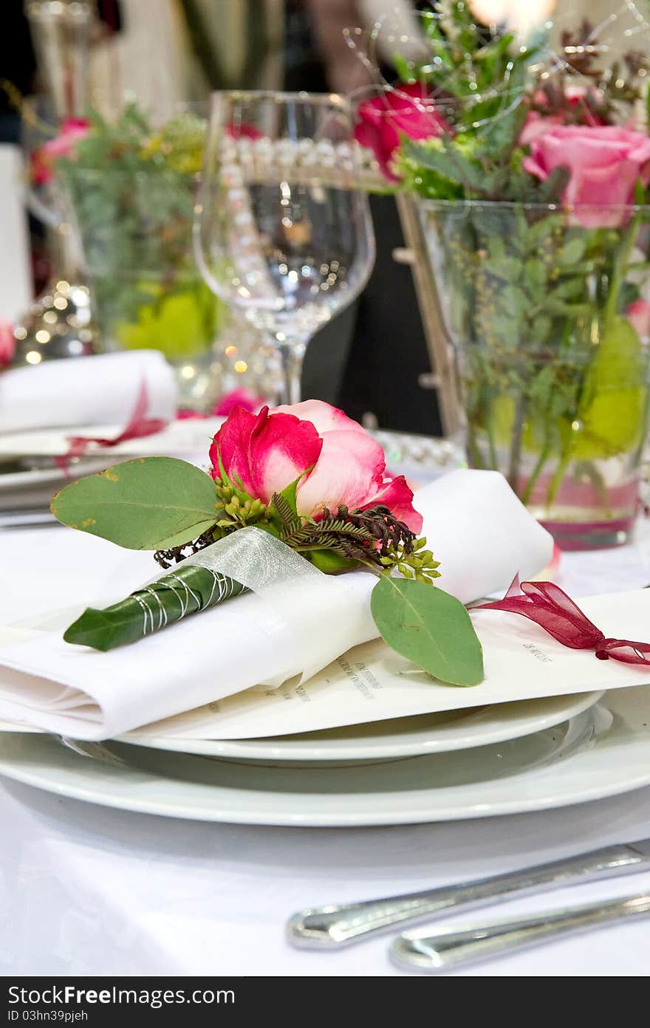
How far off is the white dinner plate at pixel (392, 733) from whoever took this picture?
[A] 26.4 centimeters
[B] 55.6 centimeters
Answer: B
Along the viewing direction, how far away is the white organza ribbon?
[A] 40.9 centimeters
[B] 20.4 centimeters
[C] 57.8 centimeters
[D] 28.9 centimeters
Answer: C
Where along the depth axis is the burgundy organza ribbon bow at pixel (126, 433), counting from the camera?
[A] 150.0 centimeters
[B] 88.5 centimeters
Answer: B
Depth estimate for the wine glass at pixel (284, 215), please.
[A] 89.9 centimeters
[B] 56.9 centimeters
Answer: A
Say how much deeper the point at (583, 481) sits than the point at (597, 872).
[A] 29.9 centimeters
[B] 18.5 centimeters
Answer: A
